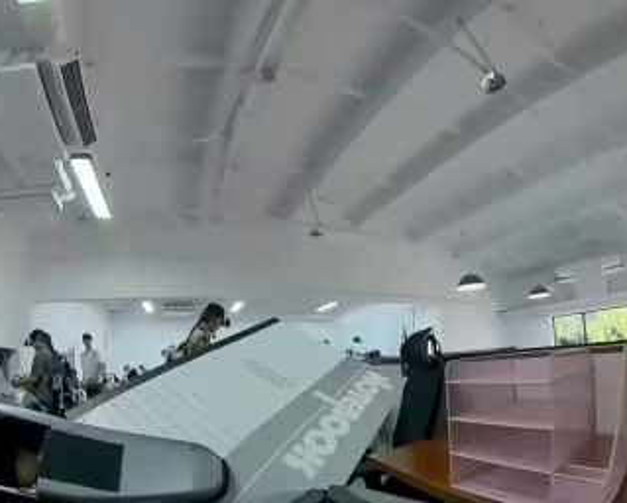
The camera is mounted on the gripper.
**what depth is the notebook at <234, 401> at
(in feet) Leave out the unit.**
0.5

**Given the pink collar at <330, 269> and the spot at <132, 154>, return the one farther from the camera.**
not in the image

**Which is further off, the spot at <523, 301> or the spot at <179, 118>?**
spot at <523, 301>

**The spot at <561, 138> or the spot at <364, 264>: which one is nearer the camera?**
spot at <561, 138>

